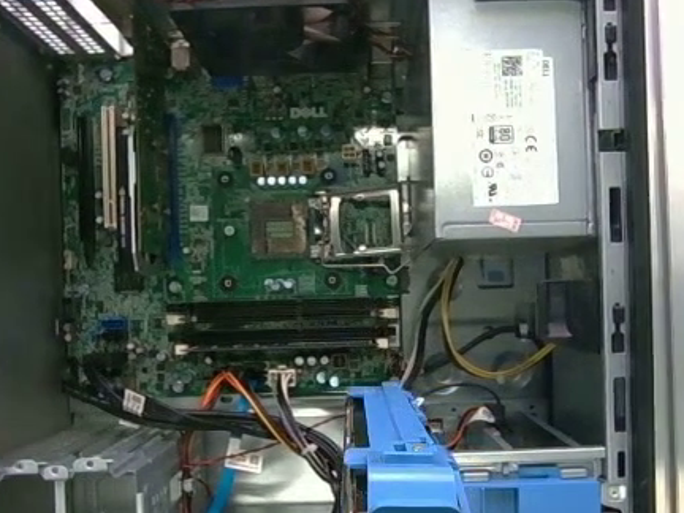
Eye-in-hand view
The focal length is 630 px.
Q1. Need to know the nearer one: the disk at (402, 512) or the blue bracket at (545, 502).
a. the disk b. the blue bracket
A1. a

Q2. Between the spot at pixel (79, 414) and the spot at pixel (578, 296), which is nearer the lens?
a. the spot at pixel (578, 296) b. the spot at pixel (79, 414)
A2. a

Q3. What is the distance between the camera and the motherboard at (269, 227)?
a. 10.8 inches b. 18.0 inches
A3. b

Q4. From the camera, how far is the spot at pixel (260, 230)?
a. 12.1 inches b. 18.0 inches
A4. b

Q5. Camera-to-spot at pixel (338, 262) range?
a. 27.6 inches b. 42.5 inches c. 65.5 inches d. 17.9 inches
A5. d

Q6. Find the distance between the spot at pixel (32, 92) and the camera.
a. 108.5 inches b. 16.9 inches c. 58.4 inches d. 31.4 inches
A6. b

